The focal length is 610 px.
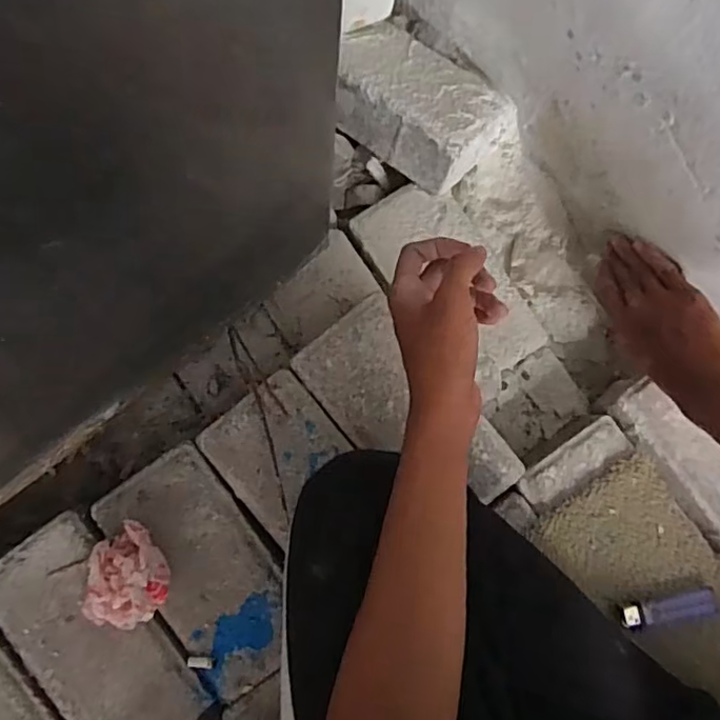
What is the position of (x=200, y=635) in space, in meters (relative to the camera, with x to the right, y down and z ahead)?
(-0.137, 0.237, 0.508)

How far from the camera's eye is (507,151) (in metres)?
0.64

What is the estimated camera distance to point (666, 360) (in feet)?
1.71

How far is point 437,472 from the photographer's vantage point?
0.38 metres

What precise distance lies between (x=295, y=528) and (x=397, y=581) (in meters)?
0.10

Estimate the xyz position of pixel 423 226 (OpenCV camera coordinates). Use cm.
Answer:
(6.2, -13.0, 61.0)

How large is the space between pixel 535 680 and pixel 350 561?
15.6 cm

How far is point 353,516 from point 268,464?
0.365ft

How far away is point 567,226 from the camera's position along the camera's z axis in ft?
2.11

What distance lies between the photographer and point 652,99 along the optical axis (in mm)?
478

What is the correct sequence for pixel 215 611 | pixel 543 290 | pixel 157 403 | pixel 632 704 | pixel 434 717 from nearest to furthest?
1. pixel 434 717
2. pixel 632 704
3. pixel 215 611
4. pixel 157 403
5. pixel 543 290

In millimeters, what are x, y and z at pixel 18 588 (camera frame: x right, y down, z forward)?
(-288, 193, 492)

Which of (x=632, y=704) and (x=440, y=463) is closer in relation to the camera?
(x=440, y=463)

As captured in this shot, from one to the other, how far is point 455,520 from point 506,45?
17.27 inches

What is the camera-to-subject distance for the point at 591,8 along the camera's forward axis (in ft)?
1.57

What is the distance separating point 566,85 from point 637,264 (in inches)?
6.63

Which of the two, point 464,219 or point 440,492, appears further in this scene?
point 464,219

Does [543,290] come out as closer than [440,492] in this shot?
No

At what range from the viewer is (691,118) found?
0.46 metres

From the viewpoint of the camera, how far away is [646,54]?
46.2 centimetres

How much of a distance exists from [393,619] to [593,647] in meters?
0.17

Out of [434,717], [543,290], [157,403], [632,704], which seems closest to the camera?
[434,717]

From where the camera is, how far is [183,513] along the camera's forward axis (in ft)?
1.67
